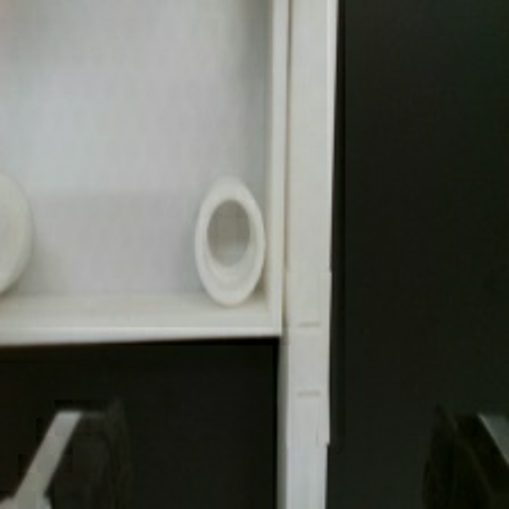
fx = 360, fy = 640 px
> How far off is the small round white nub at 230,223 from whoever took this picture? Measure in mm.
190 millimetres
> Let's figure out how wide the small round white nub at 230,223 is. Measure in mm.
32 millimetres
